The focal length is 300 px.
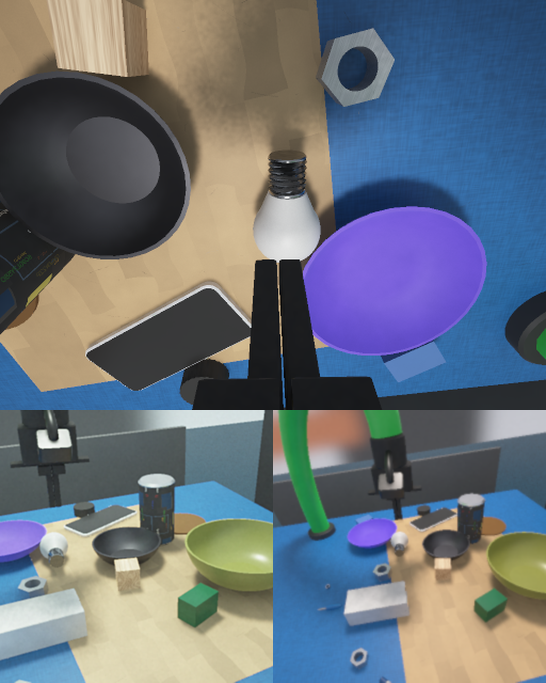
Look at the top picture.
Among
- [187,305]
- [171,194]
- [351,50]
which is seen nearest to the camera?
[351,50]

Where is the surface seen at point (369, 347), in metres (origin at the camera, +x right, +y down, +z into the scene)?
(0.088, 0.130, 0.271)

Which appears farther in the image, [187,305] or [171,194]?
[187,305]

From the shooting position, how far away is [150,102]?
19.8 cm

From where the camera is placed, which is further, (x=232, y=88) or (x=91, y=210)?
(x=91, y=210)

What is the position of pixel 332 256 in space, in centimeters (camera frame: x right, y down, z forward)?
(5.0, 4.4, 25.2)

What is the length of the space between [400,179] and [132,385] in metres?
0.332

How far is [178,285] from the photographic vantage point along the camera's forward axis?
266 mm

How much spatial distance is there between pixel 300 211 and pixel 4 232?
0.184 meters

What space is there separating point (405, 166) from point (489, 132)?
0.210 ft

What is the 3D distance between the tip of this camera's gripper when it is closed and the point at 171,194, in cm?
12.0

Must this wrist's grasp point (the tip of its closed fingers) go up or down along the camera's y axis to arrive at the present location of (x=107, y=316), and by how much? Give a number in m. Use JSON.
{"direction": "down", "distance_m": 0.076}

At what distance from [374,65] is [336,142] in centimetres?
5.5

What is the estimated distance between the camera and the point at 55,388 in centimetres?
31.7

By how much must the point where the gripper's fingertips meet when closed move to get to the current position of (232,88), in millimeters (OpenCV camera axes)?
(-29, -106, 71)

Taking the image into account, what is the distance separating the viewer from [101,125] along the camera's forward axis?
199mm

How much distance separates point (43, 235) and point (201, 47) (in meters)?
0.161

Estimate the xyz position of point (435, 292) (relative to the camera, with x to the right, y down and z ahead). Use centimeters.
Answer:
(14.6, 7.8, 26.6)

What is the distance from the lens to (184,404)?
13.43 inches

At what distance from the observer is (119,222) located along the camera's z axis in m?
0.221

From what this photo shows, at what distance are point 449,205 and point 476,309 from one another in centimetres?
13.2

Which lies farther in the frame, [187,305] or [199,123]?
[187,305]

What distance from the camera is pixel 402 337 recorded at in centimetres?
27.3

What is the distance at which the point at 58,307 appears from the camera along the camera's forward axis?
0.886ft

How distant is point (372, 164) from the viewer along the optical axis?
0.739 feet

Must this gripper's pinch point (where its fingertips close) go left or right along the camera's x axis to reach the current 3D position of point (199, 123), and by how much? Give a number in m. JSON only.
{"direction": "left", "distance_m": 0.053}

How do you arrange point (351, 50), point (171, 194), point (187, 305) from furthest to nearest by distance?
point (187, 305) → point (171, 194) → point (351, 50)
